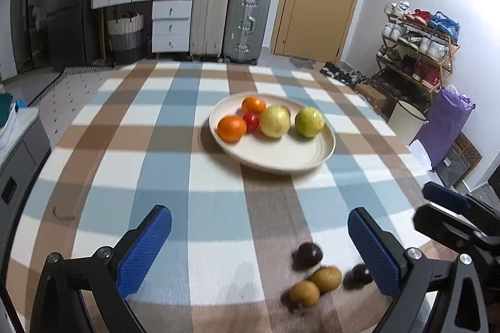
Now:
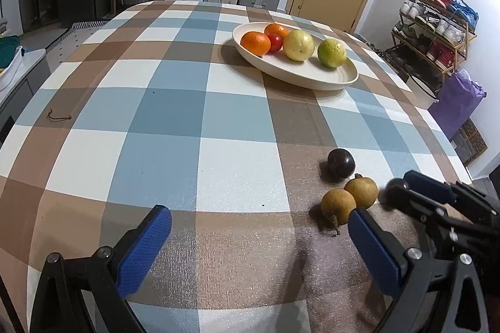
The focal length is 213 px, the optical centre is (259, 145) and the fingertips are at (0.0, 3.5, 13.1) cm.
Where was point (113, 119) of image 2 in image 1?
[111, 223]
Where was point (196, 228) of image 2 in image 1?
[192, 318]
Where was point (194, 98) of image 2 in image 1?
[179, 200]
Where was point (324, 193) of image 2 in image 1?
[293, 284]
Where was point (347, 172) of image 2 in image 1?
[315, 262]
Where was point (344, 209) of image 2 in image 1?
[307, 299]
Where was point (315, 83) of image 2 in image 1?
[291, 170]
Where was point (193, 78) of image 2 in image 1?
[175, 175]
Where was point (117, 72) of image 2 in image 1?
[107, 168]
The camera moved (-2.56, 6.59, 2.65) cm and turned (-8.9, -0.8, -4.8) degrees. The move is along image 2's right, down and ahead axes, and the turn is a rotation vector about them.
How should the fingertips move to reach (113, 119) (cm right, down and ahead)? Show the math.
Same point in image 1: (111, 223)
Lens distortion: too large to triangulate
Depth ≈ 16.1 cm
Right of the camera ≈ -13.5 cm
Down from the camera ≈ -2.5 cm
Offset = (right, down, depth) - fingertips = (-13.5, -2.5, 16.1) - (0.0, 3.5, 13.1) = (-13.5, -6.0, 3.0) cm
Between the fingers? no
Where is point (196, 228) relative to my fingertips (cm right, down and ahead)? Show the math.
Same point in image 1: (192, 318)
Lens distortion: too large to triangulate
Depth ≈ 12.4 cm
Right of the camera ≈ -4.0 cm
Down from the camera ≈ 5.3 cm
Offset = (right, down, depth) - fingertips = (-4.0, 5.3, 12.4) - (0.0, 3.5, 13.1) = (-4.0, 1.8, -0.7) cm
Between the fingers? maybe
